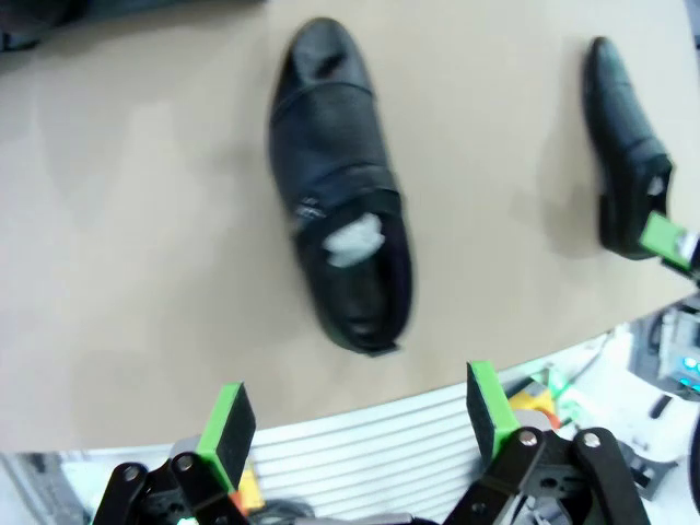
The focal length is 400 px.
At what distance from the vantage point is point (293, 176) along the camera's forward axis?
0.285 m

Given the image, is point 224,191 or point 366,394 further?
point 366,394

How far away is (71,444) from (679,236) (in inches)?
22.17

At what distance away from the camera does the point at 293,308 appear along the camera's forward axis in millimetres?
355

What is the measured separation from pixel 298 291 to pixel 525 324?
10.46 inches

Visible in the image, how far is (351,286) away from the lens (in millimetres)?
299

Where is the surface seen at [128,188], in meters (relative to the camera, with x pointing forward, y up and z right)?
(0.295, 0.068, -0.189)

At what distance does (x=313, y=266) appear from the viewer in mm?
275

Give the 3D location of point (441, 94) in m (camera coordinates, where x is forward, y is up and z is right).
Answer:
(0.347, 0.165, 0.084)

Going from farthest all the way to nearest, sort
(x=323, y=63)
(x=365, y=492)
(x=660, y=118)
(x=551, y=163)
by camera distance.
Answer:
(x=365, y=492) > (x=660, y=118) > (x=551, y=163) > (x=323, y=63)

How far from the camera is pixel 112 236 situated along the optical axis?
0.299 metres

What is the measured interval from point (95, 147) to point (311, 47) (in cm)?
19.9

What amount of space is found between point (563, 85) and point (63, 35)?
521 millimetres

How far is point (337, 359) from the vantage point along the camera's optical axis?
0.378 metres

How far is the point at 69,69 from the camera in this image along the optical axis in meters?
0.254

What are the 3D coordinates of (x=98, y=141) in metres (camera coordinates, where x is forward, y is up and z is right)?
(0.279, 0.108, -0.216)

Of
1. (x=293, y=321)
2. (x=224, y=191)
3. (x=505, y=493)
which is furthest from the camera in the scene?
(x=293, y=321)

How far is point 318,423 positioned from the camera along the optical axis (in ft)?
1.785

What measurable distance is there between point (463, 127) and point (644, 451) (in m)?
0.568

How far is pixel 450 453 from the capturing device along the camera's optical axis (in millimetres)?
621

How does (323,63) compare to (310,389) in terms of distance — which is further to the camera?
(310,389)

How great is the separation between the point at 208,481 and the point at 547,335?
45.3 centimetres

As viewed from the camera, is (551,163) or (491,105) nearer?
(491,105)
